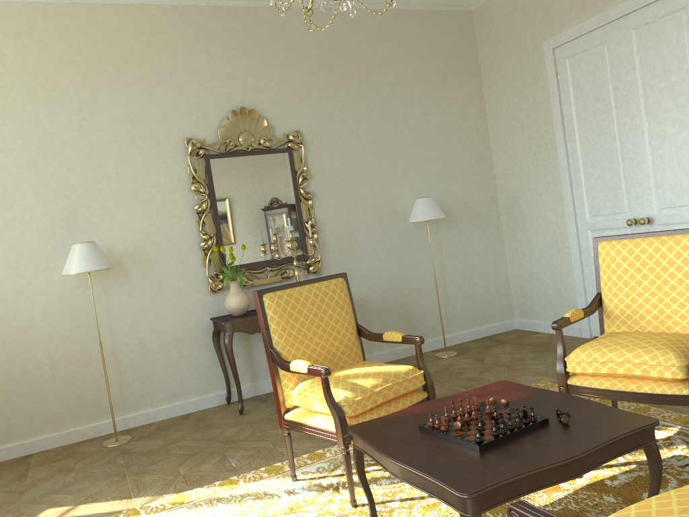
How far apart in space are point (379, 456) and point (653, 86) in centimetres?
391

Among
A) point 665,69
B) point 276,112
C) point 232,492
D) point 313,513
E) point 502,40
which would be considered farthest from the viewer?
point 502,40

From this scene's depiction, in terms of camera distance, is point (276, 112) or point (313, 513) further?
point (276, 112)

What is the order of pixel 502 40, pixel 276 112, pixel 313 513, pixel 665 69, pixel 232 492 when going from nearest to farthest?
pixel 313 513, pixel 232 492, pixel 665 69, pixel 276 112, pixel 502 40

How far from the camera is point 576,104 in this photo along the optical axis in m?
5.40

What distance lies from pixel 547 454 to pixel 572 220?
4.00 m

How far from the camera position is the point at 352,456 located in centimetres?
356

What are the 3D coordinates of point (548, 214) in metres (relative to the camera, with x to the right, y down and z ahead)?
(2.01, -0.44, 5.90)

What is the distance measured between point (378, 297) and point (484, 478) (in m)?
4.01

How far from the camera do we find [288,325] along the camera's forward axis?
335 cm

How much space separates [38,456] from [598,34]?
5.65 meters

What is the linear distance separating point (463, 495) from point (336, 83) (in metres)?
4.65

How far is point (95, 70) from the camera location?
16.0 feet

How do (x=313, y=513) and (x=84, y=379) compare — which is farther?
(x=84, y=379)

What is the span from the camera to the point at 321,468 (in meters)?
3.45

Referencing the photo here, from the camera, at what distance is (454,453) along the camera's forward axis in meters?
2.15

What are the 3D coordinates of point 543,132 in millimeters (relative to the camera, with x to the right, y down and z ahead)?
(1929, -1224, 5789)

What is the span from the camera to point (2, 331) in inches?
180

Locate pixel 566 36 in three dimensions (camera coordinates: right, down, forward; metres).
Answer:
(1.99, -1.98, 5.33)

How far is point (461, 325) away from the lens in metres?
6.31

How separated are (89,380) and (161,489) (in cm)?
167

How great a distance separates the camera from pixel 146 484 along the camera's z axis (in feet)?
11.9

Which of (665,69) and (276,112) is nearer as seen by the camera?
(665,69)
